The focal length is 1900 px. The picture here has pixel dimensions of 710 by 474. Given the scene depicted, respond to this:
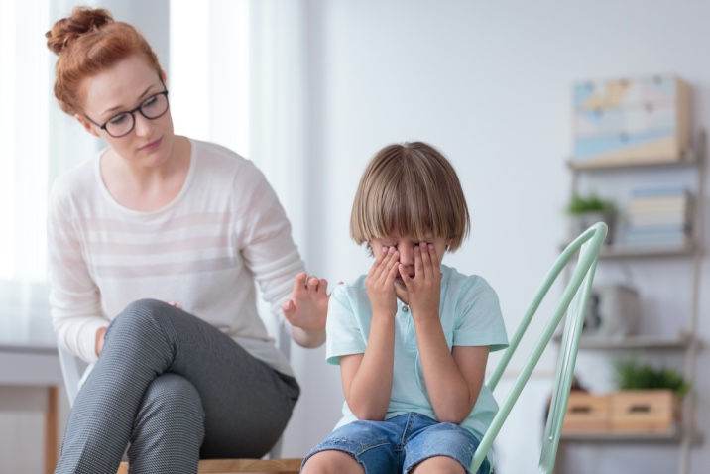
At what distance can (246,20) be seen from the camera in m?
7.40

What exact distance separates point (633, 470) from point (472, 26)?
6.58ft

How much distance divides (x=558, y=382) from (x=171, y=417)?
0.56 metres

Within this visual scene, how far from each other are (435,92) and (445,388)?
5.71m

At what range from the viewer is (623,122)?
7165mm

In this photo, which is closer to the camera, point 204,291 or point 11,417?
point 204,291

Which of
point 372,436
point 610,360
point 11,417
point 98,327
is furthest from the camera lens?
point 610,360

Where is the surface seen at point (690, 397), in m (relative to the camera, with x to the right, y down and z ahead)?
(1.25, 0.60, 7.10)

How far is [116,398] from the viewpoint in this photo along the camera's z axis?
8.64ft

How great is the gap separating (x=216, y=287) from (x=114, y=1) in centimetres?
244

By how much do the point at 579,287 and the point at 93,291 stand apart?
4.44 feet

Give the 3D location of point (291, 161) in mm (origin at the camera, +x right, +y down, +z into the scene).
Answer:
(-265, -314, 7868)

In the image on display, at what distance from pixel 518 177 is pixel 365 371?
5.40 m

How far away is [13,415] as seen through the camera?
5.45 m

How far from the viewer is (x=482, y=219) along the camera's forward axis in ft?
25.5

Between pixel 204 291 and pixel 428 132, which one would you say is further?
pixel 428 132

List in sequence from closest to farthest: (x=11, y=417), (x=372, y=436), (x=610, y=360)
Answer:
1. (x=372, y=436)
2. (x=11, y=417)
3. (x=610, y=360)

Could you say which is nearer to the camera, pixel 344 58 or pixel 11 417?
pixel 11 417

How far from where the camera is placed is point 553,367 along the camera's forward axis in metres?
7.41

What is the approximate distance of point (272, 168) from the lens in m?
7.55

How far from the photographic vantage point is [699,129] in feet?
24.0

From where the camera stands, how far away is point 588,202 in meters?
7.24

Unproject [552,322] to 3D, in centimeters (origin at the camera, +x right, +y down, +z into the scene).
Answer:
(24, 10, 228)
